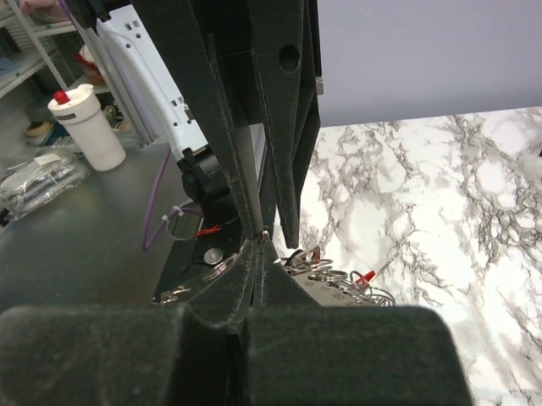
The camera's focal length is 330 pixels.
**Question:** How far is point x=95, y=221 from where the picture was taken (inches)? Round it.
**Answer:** That's 24 in.

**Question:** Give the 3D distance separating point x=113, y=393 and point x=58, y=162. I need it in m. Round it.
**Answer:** ~0.79 m

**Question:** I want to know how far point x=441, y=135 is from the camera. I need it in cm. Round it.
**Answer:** Somewhere near 63 cm.

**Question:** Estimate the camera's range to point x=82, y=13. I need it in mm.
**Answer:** Roughly 395 mm from the viewpoint.

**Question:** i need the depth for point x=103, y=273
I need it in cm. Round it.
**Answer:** About 52 cm from the camera.

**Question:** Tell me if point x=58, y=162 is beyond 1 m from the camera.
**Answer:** Nope.

